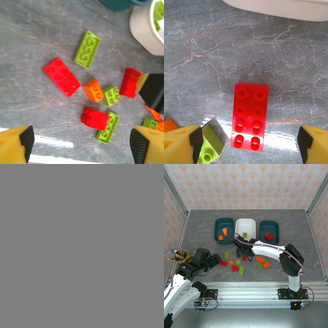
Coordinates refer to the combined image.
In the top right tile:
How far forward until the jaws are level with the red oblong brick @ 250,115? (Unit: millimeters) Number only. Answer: 30
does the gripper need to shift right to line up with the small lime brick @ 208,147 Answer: nope
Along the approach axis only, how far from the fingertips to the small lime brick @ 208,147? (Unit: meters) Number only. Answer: 0.021
